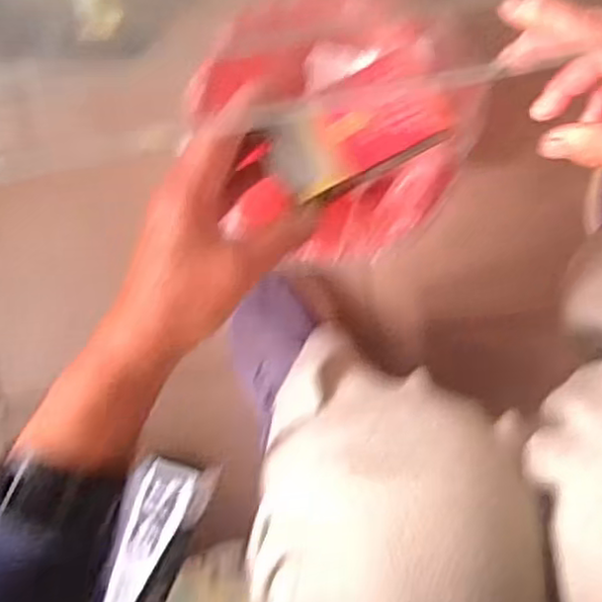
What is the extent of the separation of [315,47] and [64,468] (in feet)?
1.12

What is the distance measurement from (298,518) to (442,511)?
6.0 cm

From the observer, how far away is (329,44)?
513 millimetres

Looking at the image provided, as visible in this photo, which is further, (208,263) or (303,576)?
(208,263)

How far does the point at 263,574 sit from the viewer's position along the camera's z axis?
30.1cm

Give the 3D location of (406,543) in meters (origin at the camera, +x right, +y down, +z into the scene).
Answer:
(0.040, 0.085, 0.253)

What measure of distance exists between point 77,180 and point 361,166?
23.41 inches

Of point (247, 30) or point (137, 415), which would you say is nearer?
point (137, 415)

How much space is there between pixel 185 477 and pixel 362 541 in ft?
0.35

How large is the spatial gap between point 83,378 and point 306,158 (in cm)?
15.5

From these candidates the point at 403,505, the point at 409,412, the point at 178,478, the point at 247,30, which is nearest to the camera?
the point at 403,505

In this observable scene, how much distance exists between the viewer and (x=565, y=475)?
25.3 centimetres

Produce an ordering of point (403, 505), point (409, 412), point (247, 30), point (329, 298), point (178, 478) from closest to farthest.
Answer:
point (403, 505)
point (409, 412)
point (178, 478)
point (247, 30)
point (329, 298)

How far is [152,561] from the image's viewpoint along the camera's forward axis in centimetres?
33.5

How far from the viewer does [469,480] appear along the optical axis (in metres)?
0.26

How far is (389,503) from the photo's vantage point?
258mm

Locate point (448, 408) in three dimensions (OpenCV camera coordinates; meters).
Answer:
(0.070, 0.049, 0.311)

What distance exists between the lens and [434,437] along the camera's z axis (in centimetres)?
27.7

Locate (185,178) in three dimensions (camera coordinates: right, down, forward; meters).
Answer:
(-0.056, -0.064, 0.344)

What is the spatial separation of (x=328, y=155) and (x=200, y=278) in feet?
0.32

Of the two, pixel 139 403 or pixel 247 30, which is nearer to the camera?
pixel 139 403

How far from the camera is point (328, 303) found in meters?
0.66

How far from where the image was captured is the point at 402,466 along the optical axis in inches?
10.48
